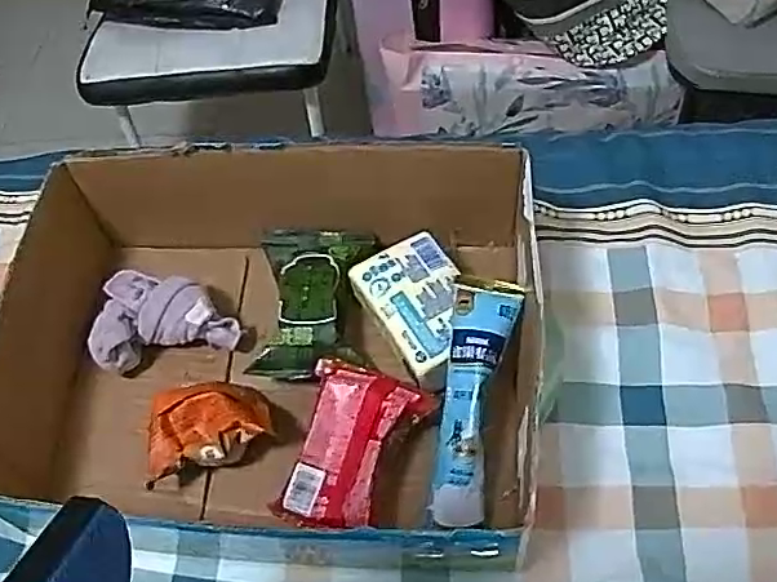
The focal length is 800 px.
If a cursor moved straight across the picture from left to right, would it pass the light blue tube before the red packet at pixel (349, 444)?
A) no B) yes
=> A
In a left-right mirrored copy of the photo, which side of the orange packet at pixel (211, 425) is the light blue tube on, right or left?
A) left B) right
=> A
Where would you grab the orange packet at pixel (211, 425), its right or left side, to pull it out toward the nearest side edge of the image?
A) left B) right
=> A
